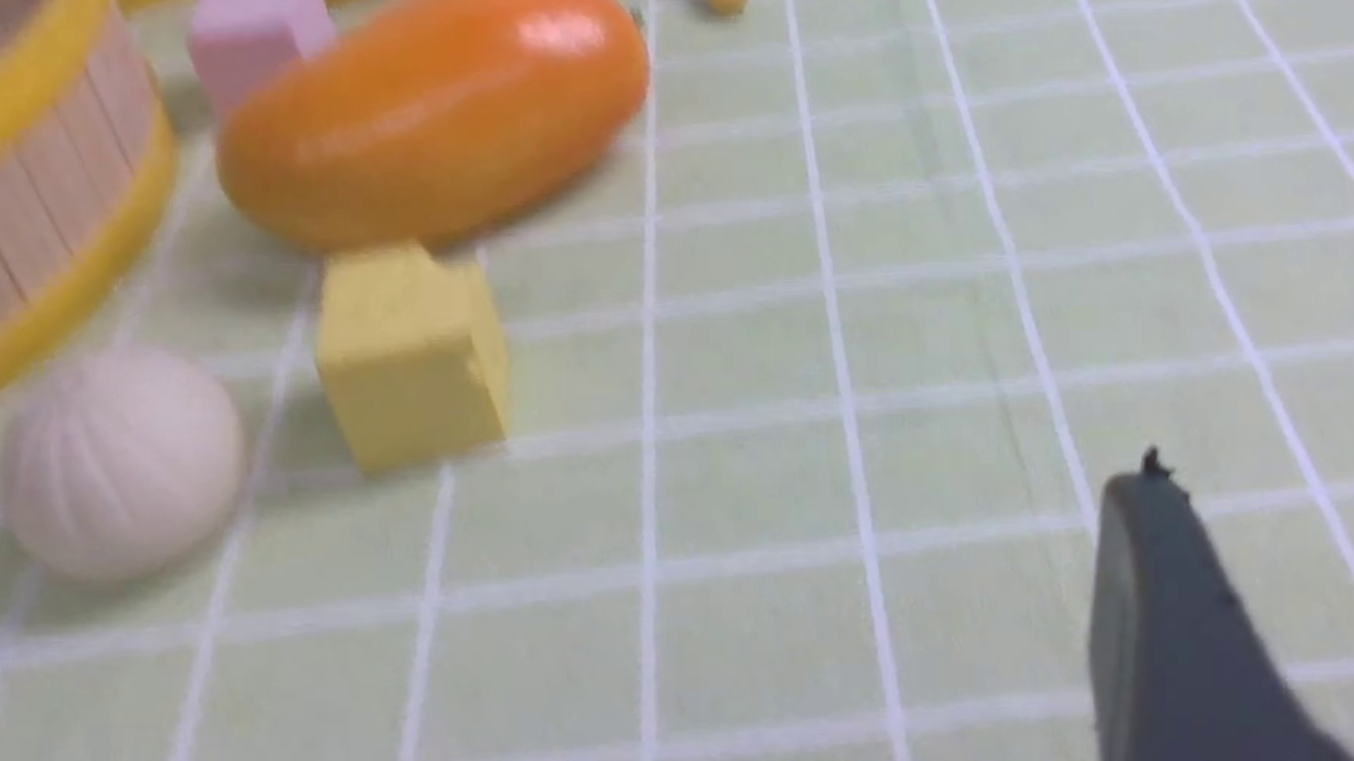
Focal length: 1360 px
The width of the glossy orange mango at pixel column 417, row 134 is 6.7 centimeters.
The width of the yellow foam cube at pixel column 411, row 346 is 4.4 centimeters.
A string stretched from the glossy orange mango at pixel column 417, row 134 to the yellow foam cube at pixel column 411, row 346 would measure 7.9 centimeters.
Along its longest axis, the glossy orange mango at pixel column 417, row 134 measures 11.7 centimeters.
